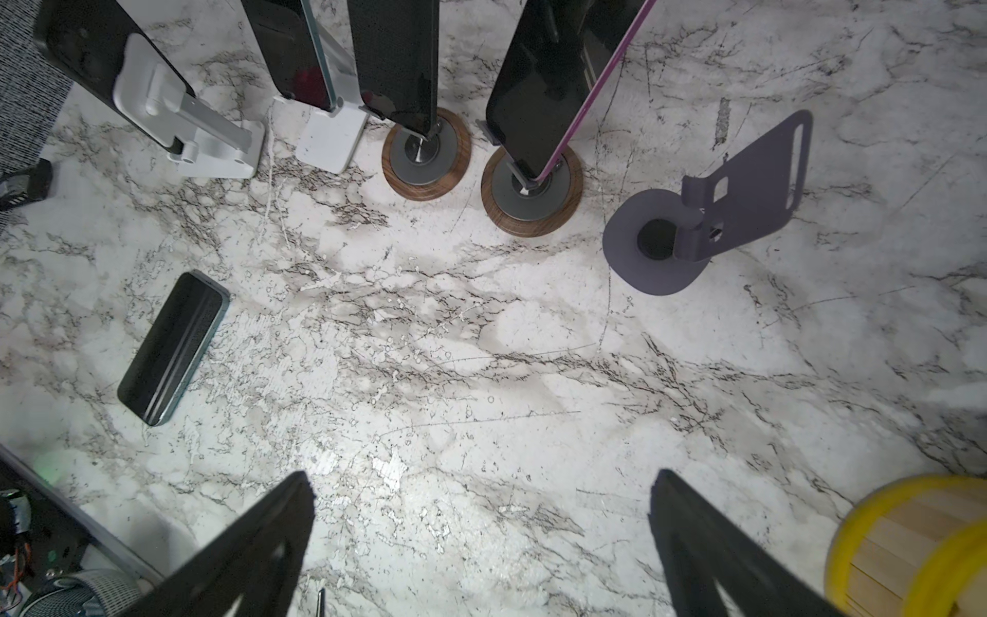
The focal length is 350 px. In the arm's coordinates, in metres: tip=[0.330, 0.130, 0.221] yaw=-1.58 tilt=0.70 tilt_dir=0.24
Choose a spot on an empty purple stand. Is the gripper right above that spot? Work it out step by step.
Empty purple stand: at (748, 181)
Where the gripper would land: (524, 412)
Gap right in the image ≈ 0.138 m
Gap up in the image ≈ 0.130 m
Image right, in the arm's axes = (cos(yaw), sin(yaw)) = (cos(-1.58), sin(-1.58)) = (-0.009, -1.000)
Image up, in the arm's axes = (-sin(yaw), cos(yaw)) = (1.000, -0.009)
Move = gap right × image right + gap up × image up = 0.138 × (-0.009, -1.000) + 0.130 × (1.000, -0.009) = (0.129, -0.139) m
Target = tip + move = (0.330, 0.130) + (0.129, -0.139) = (0.459, -0.009) m
Distance to move = √(0.129² + (-0.139)²) = 0.190 m
Lined up (within 0.02 m)? 0.190 ≥ 0.02, so no
